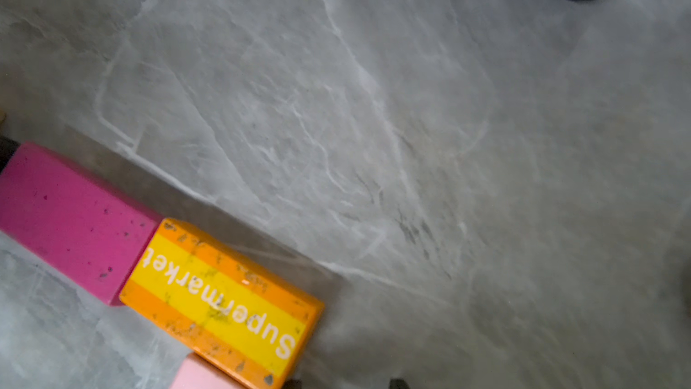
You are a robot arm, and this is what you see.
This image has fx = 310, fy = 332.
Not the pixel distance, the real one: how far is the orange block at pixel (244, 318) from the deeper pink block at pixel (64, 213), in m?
Straight line: 0.070 m.
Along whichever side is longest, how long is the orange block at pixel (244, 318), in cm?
I'd say 5.8 cm.
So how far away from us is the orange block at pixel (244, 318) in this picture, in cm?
The depth is 9.2 cm.
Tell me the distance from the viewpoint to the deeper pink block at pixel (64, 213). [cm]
10.2 cm, roughly.
